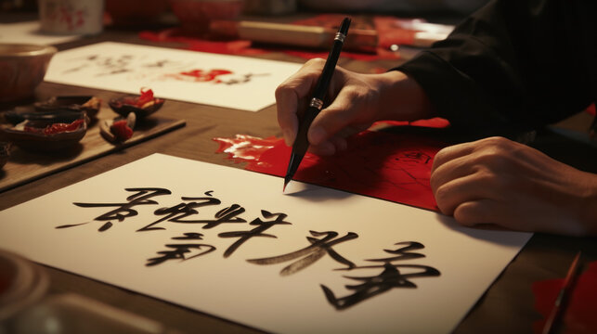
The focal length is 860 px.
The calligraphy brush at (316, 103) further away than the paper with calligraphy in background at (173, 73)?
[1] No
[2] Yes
[1] No
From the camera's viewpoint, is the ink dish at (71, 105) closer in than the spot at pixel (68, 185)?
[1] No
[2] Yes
[1] No
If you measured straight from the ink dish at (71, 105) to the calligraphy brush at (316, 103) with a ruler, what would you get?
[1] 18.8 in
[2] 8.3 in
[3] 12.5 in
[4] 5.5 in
[3] 12.5 in
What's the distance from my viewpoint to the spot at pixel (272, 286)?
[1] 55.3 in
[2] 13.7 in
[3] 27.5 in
[3] 27.5 in
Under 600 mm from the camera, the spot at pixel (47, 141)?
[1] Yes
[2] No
[2] No
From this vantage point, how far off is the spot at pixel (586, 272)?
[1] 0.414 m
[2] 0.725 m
[2] 0.725 m
